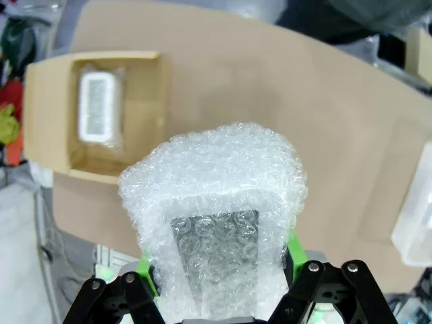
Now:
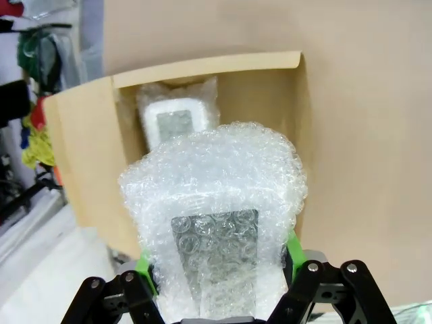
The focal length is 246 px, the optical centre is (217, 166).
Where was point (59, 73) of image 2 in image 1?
[30, 62]
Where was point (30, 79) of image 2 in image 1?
[6, 60]
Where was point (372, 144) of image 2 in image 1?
[217, 119]
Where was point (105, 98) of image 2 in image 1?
[66, 66]
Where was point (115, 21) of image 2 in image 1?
[83, 27]
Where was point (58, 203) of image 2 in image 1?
[1, 184]
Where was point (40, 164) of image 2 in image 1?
out of view
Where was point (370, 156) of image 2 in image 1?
[216, 128]
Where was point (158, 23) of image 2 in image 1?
[105, 34]
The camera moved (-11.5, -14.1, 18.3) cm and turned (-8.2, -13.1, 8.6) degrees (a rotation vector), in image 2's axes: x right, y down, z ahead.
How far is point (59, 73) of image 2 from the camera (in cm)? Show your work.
Same point in image 1: (30, 62)
Lens distortion: too large to triangulate
Depth ≈ 109.7 cm
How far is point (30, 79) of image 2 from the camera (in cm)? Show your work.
Same point in image 1: (6, 60)
Lens distortion: too large to triangulate
Depth ≈ 108.9 cm
